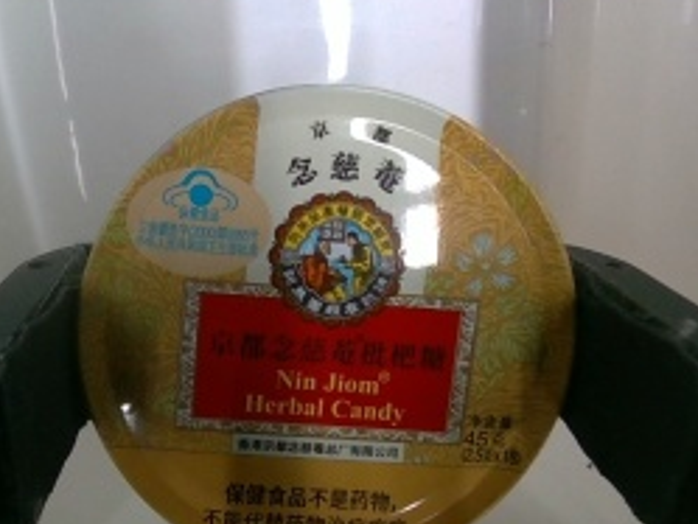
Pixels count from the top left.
the round candy tin @ (326, 332) camera range ... 7.3 cm.
the spot at pixel (245, 116) depth value ... 6.7 cm.
depth to the spot at pixel (85, 99) ... 14.5 cm.
the spot at pixel (7, 119) or the spot at pixel (505, 301) farther away ... The spot at pixel (7, 119).
the spot at pixel (472, 96) depth from viewpoint ... 16.7 cm.
